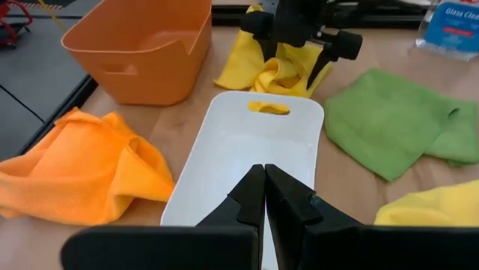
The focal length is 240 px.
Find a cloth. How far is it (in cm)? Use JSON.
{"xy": [278, 76], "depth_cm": 38.3}
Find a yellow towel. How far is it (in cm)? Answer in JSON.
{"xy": [420, 211], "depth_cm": 21.9}
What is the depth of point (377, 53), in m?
0.47
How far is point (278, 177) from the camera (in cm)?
9.0
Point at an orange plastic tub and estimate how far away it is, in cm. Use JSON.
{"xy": [138, 41], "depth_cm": 52.5}
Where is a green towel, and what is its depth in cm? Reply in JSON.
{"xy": [393, 121], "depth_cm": 34.0}
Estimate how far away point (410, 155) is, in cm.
31.7
